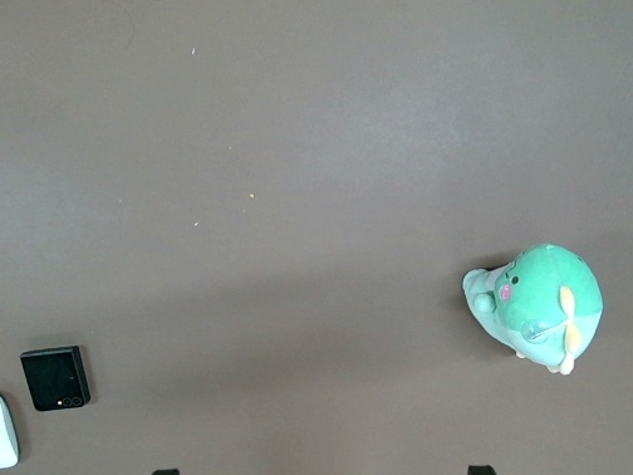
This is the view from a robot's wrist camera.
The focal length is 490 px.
Q1. If you kept only the pixel columns with index below width / 2, would the phone still be visible?
[A] yes
[B] no
A1. [A]

Q2. If this photo were cut into a left photo and a right photo, which one, left or right, would the phone mostly fit into?
[A] left
[B] right
A2. [A]

